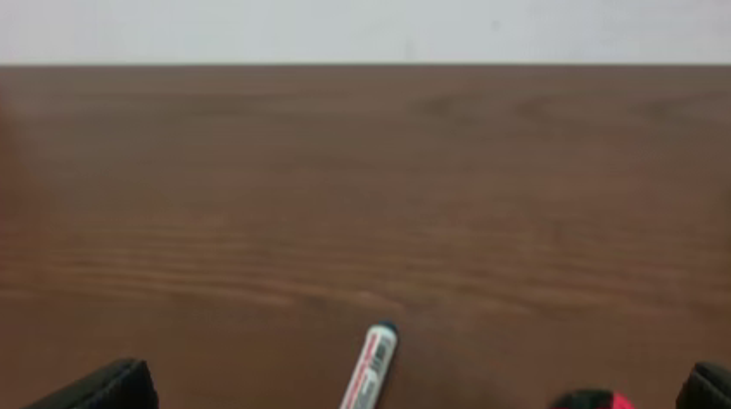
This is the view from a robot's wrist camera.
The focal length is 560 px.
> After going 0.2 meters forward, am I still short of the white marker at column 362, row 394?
No.
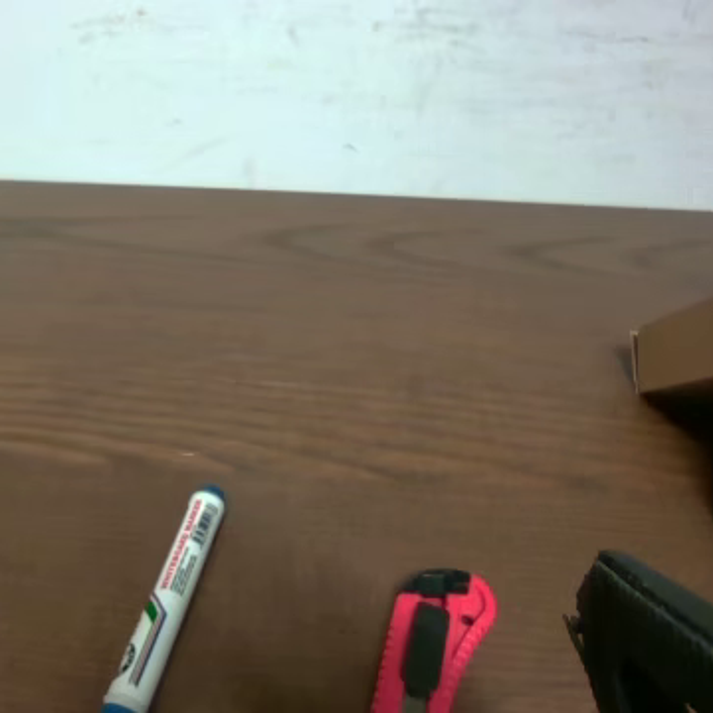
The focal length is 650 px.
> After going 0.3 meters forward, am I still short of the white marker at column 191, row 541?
No.
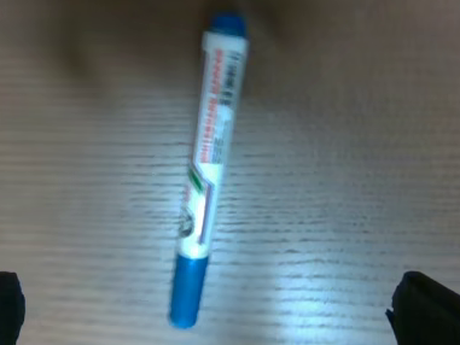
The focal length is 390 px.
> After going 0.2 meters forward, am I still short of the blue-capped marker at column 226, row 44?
No.
